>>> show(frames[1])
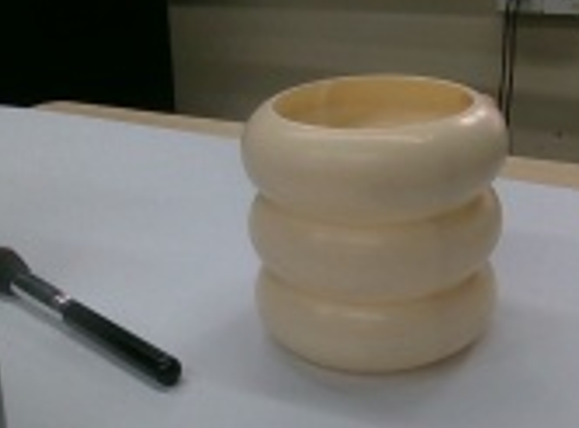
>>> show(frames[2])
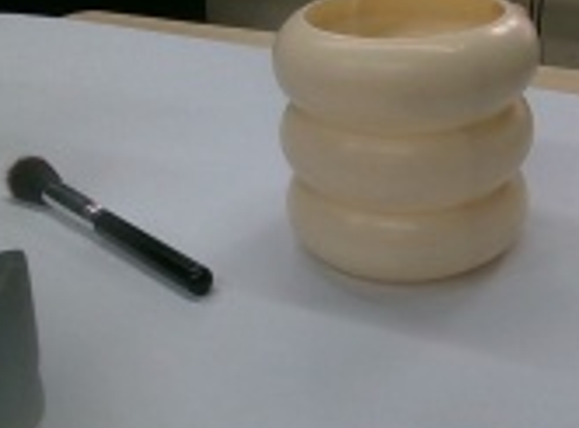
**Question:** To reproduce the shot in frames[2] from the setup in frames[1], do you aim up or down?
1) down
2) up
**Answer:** 1

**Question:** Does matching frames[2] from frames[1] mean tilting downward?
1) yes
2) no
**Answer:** 1

